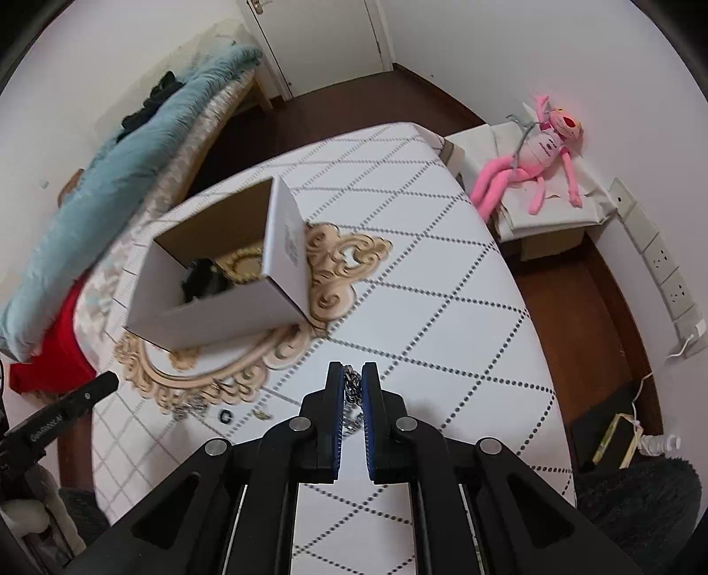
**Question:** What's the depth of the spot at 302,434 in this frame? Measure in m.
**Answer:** about 0.070 meters

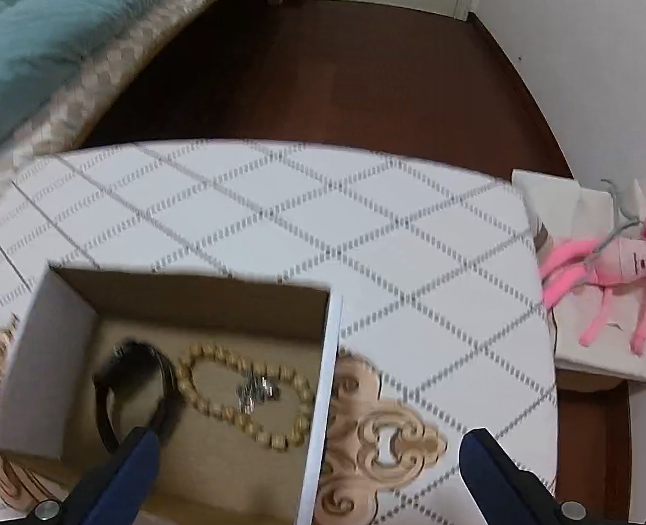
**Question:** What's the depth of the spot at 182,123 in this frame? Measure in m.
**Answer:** about 1.039 meters

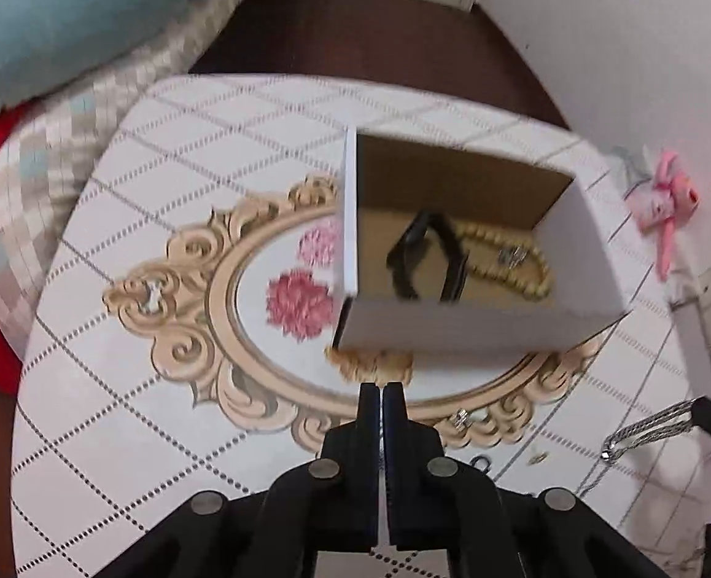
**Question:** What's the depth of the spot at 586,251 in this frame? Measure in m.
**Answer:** about 0.232 meters

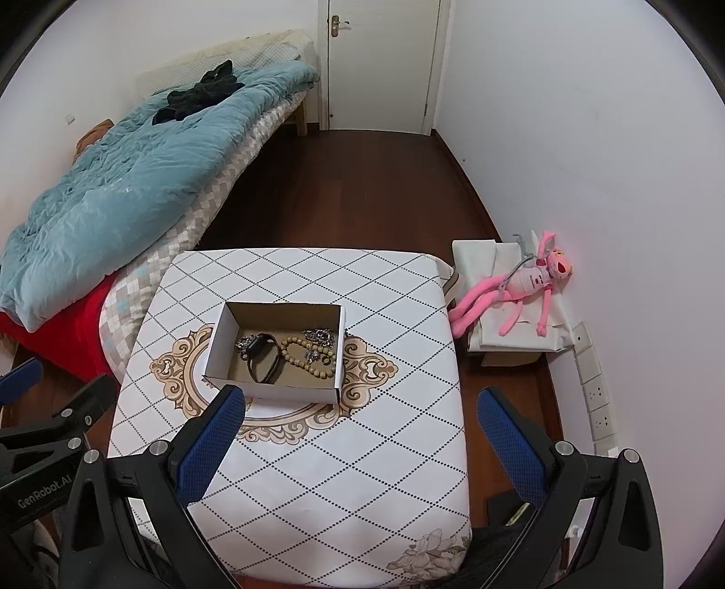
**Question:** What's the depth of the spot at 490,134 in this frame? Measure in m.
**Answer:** about 1.070 meters

